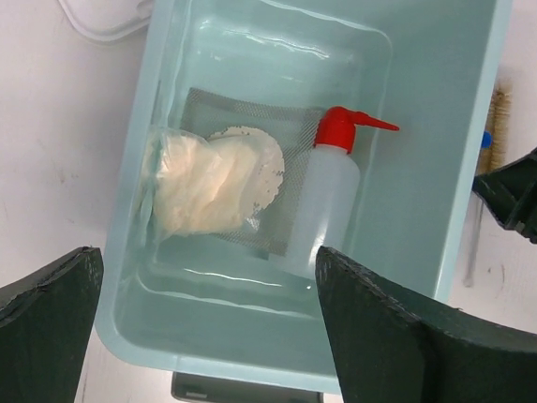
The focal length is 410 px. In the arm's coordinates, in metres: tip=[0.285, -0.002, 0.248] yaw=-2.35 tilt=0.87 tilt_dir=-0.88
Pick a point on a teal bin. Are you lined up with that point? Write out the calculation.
Teal bin: at (379, 45)
Spot straight below the gripper: (183, 225)
Error right in the image ≈ 0.174 m
Error up in the image ≈ 0.160 m
Image right, in the arm's axes = (cos(yaw), sin(yaw)) = (cos(-2.35), sin(-2.35)) = (-0.703, -0.711)
Image up, in the arm's axes = (-sin(yaw), cos(yaw)) = (0.711, -0.703)
Move = error right × image right + error up × image up = 0.174 × (-0.703, -0.711) + 0.160 × (0.711, -0.703) = (-0.009, -0.236) m
Goal = tip + move = (0.285, -0.002) + (-0.009, -0.236) = (0.276, -0.238) m
Distance to move = √((-0.009)² + (-0.236)²) = 0.236 m
Lined up (within 0.02 m)? 0.236 ≥ 0.02, so no
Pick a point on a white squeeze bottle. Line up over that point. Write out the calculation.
White squeeze bottle: at (331, 181)
Spot straight below the gripper: (183, 225)
Error right in the image ≈ 0.123 m
Error up in the image ≈ 0.037 m
Image right, in the arm's axes = (cos(yaw), sin(yaw)) = (cos(-2.35), sin(-2.35)) = (-0.703, -0.711)
Image up, in the arm's axes = (-sin(yaw), cos(yaw)) = (0.711, -0.703)
Move = error right × image right + error up × image up = 0.123 × (-0.703, -0.711) + 0.037 × (0.711, -0.703) = (-0.060, -0.113) m
Goal = tip + move = (0.285, -0.002) + (-0.060, -0.113) = (0.225, -0.115) m
Distance to move = √((-0.060)² + (-0.113)²) = 0.128 m
Lined up already (within 0.02 m)? 0.128 ≥ 0.02, so no
